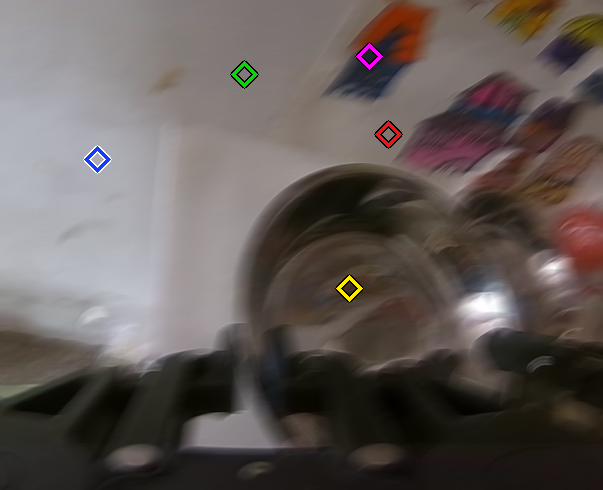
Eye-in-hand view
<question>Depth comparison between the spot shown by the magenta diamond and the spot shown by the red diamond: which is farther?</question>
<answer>The spot shown by the red diamond is the more distant one.</answer>
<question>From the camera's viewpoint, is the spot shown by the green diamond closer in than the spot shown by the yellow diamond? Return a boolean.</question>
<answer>False</answer>
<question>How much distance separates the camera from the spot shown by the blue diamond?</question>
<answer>Depth: 0.281 meters.</answer>
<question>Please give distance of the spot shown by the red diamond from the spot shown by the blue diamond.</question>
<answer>Straight line: 0.219 meters.</answer>
